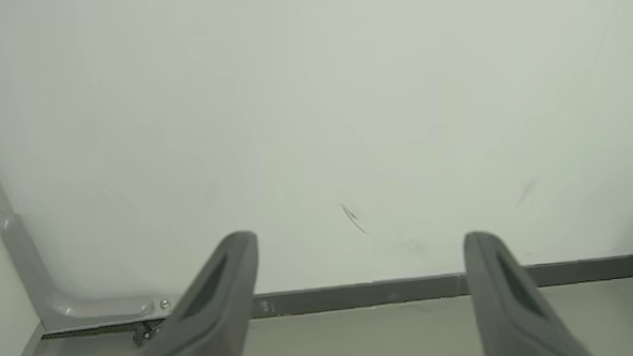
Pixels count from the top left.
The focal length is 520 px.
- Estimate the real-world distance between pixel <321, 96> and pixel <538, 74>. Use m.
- I'd say 0.310 m.
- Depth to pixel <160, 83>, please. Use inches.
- It's about 29.3 in away.
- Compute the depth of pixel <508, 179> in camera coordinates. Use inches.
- That's 31.2 in.
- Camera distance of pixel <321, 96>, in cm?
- About 74.5 cm.
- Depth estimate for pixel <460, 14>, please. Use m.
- The depth is 0.687 m.
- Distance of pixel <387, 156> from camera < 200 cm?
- yep
